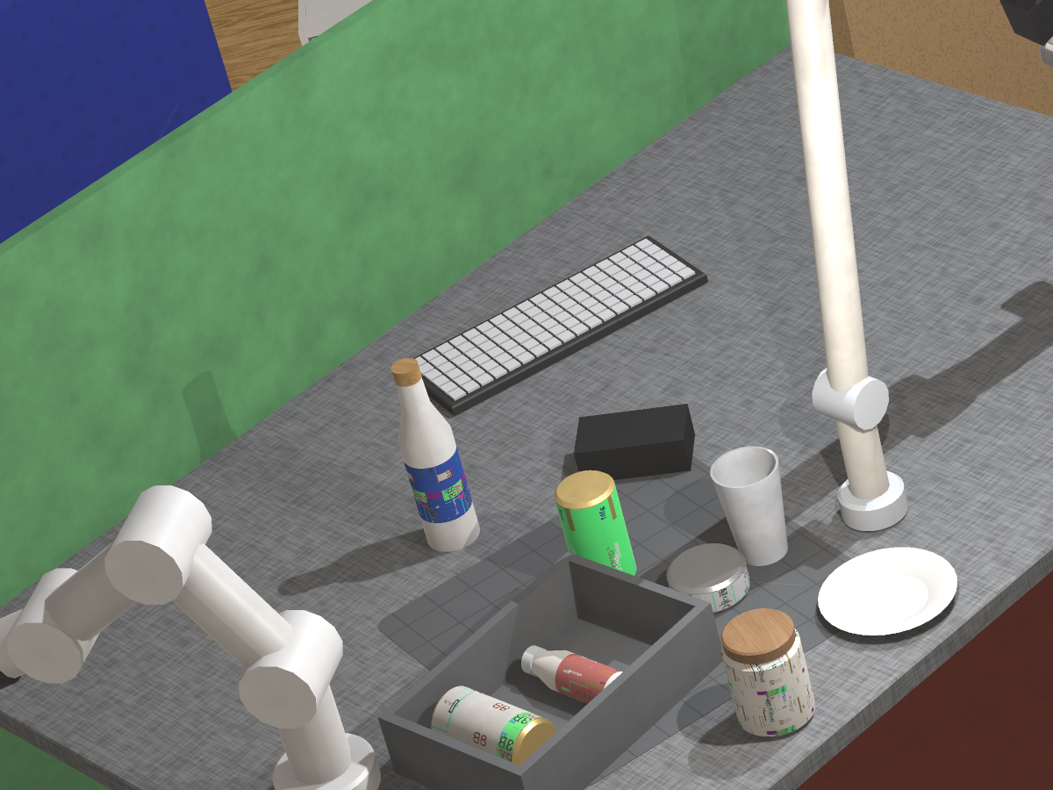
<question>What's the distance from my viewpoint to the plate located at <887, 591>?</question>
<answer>It's 4.11 m away.</answer>
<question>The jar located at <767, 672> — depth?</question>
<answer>About 3.91 m from the camera.</answer>
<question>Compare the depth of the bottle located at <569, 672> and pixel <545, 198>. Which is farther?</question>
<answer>The more distant is pixel <545, 198>.</answer>
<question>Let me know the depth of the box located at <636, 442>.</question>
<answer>I'd estimate 4.37 m.</answer>
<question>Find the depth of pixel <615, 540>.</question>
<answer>Approximately 4.19 m.</answer>
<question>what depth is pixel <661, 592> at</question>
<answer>Roughly 4.08 m.</answer>
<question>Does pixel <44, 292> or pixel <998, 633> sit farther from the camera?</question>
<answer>Pixel <998, 633> is the farther one.</answer>
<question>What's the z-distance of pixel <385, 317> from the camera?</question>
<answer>Roughly 4.75 m.</answer>
